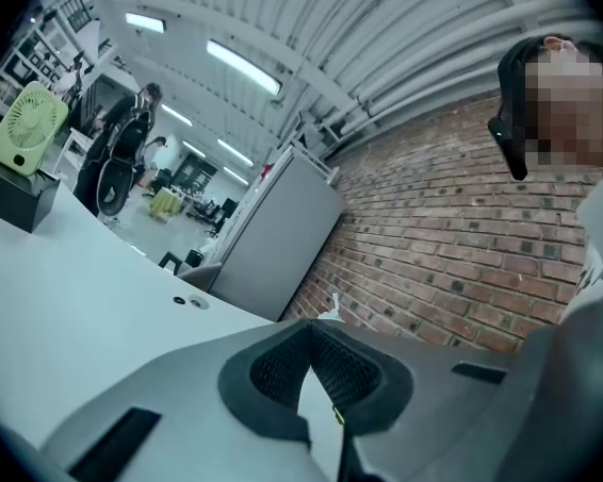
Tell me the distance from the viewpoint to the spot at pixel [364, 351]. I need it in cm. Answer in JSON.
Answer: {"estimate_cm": 6.8}
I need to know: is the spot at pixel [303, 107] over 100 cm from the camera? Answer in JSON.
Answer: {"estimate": true}
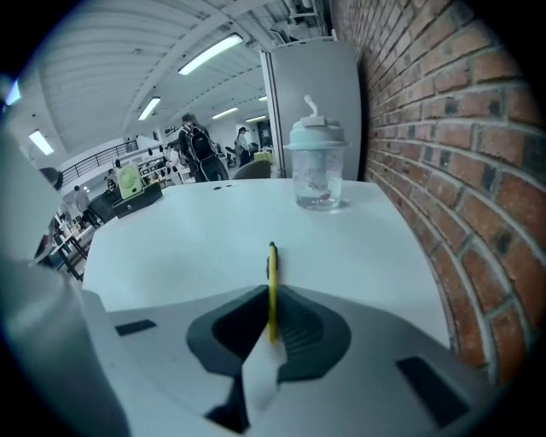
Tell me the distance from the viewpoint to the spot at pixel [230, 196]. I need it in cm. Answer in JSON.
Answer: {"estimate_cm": 34.6}
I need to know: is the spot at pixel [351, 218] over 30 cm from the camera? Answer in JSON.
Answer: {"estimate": false}
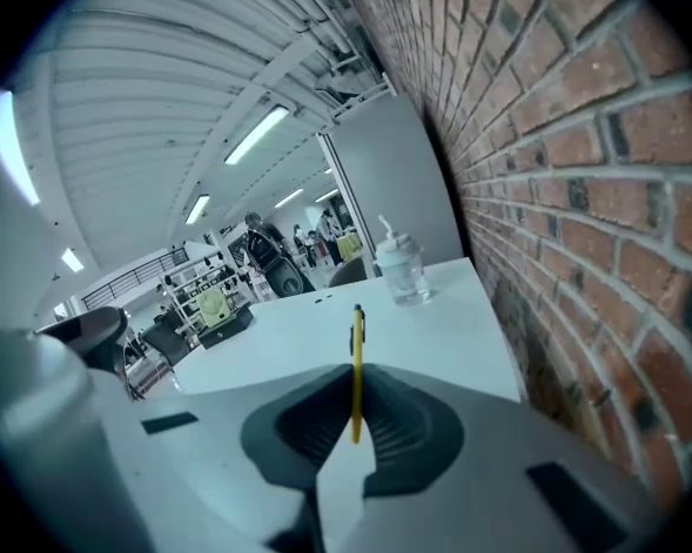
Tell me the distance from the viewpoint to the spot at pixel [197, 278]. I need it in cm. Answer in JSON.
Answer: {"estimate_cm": 409.6}
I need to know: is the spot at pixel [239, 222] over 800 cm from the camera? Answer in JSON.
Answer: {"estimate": false}
